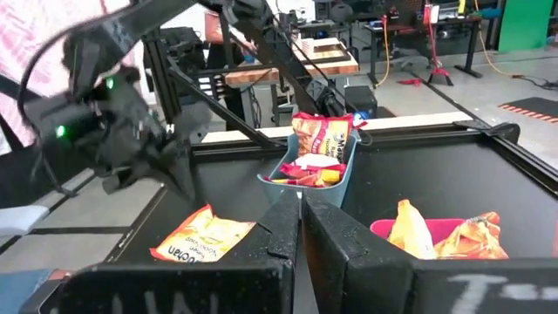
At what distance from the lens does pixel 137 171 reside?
0.391 m

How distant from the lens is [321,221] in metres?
0.077

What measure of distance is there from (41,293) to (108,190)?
0.143m

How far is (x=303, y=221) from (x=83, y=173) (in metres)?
2.998

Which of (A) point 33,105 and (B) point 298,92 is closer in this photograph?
(A) point 33,105

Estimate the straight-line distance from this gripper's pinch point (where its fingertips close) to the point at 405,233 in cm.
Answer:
18.3

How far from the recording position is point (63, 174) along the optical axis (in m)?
2.351

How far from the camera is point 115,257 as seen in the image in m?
0.450

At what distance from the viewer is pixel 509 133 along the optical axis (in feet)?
2.050

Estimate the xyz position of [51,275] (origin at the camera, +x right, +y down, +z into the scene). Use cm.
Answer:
(-30.6, 16.3, 38.1)

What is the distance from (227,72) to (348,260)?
1751mm

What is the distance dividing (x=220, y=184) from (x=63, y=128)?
1.027 ft

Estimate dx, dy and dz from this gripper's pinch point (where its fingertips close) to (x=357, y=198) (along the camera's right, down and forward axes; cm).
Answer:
(13.4, 6.0, 40.4)

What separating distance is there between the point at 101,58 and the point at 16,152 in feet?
7.661

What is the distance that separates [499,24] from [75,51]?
18.046 ft

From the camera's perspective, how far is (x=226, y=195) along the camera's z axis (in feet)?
1.879

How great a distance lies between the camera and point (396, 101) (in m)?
3.356

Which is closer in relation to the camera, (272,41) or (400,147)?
(272,41)

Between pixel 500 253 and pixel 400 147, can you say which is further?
pixel 400 147

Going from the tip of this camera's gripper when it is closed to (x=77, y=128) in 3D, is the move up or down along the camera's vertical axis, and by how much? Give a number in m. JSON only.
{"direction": "up", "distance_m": 0.052}

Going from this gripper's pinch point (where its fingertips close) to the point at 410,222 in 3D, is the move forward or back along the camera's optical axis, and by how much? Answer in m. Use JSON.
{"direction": "forward", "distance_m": 0.146}

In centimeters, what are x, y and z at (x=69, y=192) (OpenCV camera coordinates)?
(-164.8, 29.8, 223.4)

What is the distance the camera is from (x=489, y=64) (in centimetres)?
425.1

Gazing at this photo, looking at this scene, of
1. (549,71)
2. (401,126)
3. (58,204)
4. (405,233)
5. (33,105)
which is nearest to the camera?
(405,233)

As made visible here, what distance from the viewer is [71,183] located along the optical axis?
2.377 meters

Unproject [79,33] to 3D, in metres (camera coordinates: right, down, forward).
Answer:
(-0.236, -0.145, 0.336)

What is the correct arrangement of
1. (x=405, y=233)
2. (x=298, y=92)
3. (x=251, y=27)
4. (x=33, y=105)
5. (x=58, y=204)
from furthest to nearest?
1. (x=58, y=204)
2. (x=298, y=92)
3. (x=251, y=27)
4. (x=33, y=105)
5. (x=405, y=233)
